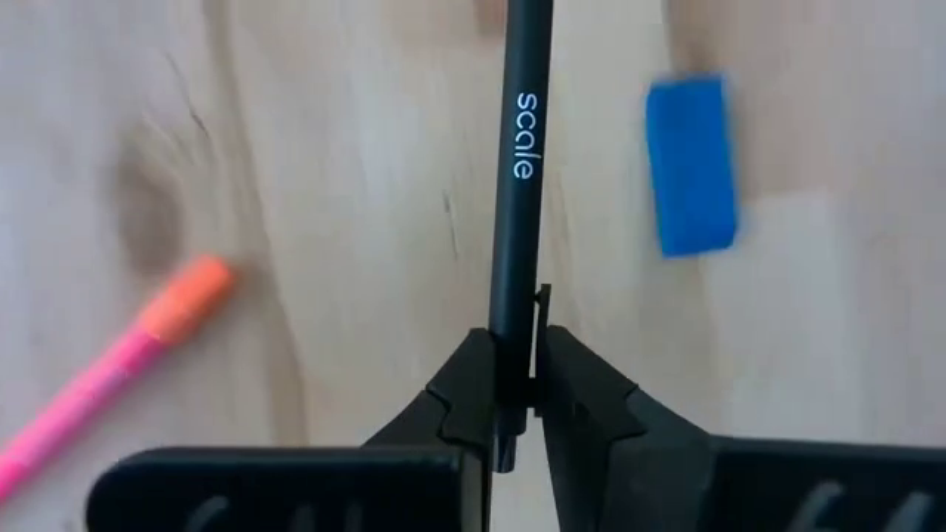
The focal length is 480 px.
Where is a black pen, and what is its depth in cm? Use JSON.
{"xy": [518, 194], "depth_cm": 9.3}
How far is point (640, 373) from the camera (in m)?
0.141
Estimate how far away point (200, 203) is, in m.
0.133
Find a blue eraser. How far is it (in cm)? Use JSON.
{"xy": [691, 164], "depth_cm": 13.7}
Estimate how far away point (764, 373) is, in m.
0.143
